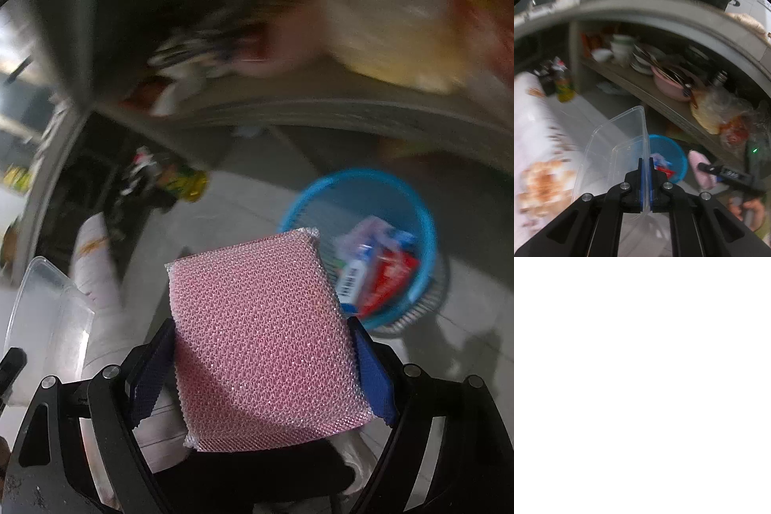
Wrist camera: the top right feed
closest to cam between the surface at (725,93) and the surface at (571,47)? Answer: The surface at (725,93).
Tell me if the counter seen at (662,99) is beyond 900 mm from the camera. Answer: No.
Does the pink basin seen at (668,87) sit beyond the 800 mm mark from the camera? Answer: No.
Tell me by how much the surface at (596,49) is farther from the camera than the surface at (683,117). No need to be exact. Answer: 206 mm.
